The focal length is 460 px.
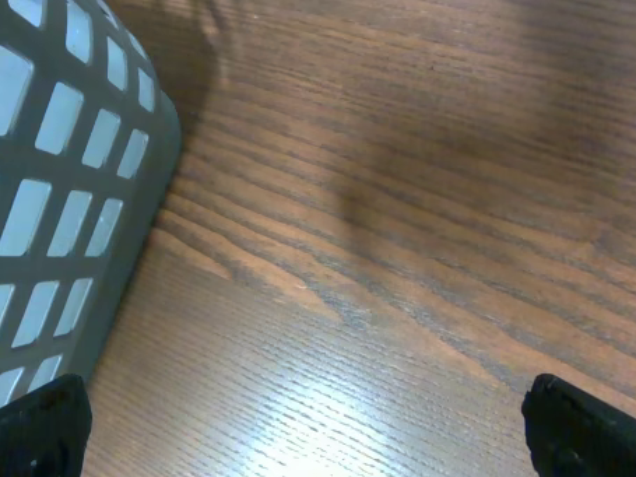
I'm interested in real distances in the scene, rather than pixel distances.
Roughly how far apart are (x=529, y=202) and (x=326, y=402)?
128 mm

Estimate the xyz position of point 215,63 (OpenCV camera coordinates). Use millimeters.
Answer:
(-54, -92, 238)

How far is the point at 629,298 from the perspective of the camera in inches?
7.53

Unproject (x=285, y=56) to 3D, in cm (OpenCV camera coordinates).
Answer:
(-1.7, -9.3, 23.1)

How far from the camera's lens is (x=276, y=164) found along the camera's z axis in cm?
22.7

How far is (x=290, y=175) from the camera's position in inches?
8.85

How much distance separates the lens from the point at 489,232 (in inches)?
8.04

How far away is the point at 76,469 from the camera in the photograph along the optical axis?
0.300ft

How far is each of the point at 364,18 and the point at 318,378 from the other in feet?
0.58

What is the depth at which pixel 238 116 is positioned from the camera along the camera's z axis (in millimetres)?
233

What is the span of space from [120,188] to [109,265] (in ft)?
0.13

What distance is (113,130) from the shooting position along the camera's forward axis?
16.5cm

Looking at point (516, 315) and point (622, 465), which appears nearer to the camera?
point (622, 465)

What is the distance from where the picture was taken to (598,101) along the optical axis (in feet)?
0.66

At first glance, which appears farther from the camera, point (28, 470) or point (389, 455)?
point (389, 455)

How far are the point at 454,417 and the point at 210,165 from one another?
0.549 ft

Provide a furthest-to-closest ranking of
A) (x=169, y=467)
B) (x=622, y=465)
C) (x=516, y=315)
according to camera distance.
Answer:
(x=169, y=467)
(x=516, y=315)
(x=622, y=465)

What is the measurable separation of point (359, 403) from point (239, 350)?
6.3 centimetres

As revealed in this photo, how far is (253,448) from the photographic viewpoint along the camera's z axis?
216mm

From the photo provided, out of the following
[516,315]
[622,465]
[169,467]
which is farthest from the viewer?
[169,467]

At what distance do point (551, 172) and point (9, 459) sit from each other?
211 millimetres

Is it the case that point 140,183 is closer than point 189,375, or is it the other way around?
point 140,183

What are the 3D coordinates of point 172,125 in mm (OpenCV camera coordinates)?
(-70, -55, 216)
